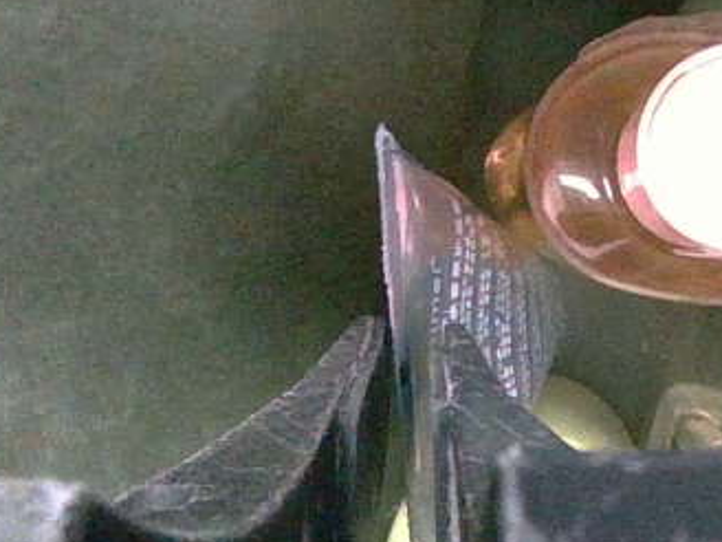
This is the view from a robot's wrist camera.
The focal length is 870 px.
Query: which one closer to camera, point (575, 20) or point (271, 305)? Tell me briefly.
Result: point (271, 305)
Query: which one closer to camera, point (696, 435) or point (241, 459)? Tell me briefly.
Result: point (241, 459)
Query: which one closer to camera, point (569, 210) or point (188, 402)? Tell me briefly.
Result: point (569, 210)
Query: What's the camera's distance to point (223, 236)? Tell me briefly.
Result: Roughly 17.8 centimeters.
